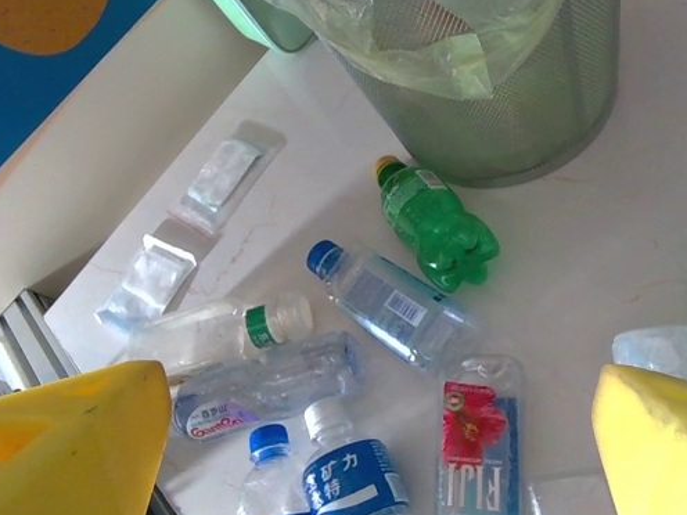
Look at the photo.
(1) Depth-wise, the green bottle at x=452, y=242 or the yellow cap at x=384, y=161: which comes first?
Solution: green bottle
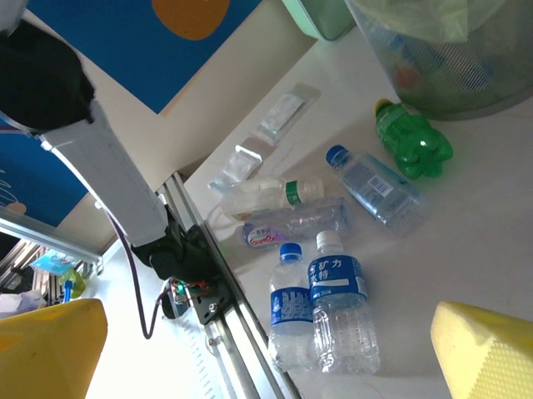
(2) Depth-wise, the blue cap at x=289, y=251 or the green bottle at x=419, y=147: which comes first?
Solution: green bottle
